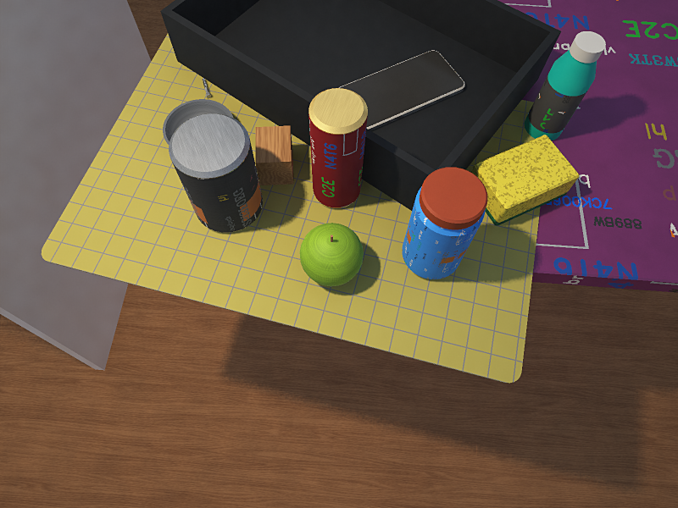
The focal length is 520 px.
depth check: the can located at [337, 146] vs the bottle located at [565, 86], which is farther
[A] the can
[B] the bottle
[B] the bottle
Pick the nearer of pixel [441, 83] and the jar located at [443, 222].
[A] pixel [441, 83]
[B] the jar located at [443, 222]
[B] the jar located at [443, 222]
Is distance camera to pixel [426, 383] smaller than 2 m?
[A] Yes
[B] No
[A] Yes
